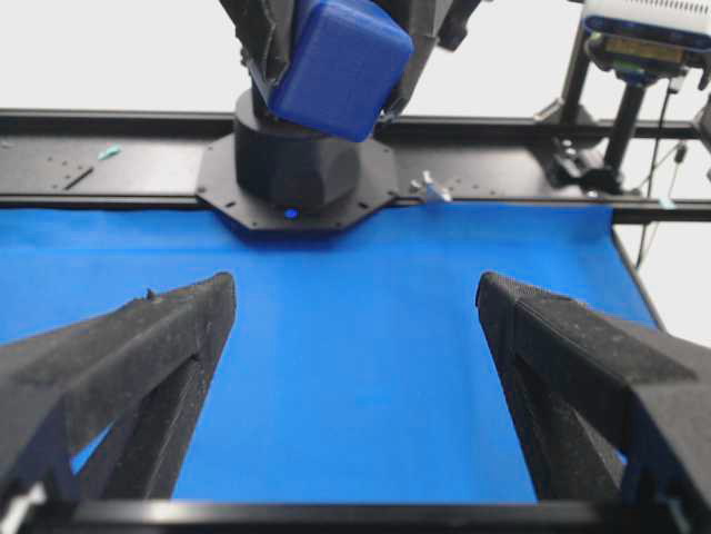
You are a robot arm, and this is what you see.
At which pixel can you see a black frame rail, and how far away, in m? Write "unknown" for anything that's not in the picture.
[111, 167], 0.761 m

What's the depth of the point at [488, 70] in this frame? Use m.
About 1.019 m

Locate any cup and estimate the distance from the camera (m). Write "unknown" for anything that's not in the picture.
unknown

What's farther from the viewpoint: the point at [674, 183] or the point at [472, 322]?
The point at [674, 183]

